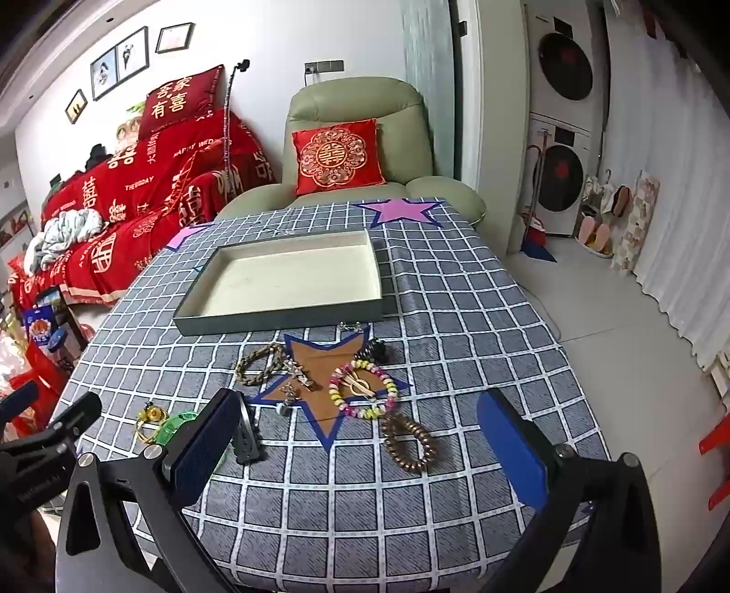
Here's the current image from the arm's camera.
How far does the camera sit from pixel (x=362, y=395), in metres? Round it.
0.27 m.
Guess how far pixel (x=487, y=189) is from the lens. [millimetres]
1216 mm.
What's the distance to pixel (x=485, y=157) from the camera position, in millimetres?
1103 mm.
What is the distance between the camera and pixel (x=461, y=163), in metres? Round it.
1.29 m.
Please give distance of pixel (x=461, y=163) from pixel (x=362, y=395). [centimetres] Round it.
145 cm.
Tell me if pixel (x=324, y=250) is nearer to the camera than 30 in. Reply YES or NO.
YES.
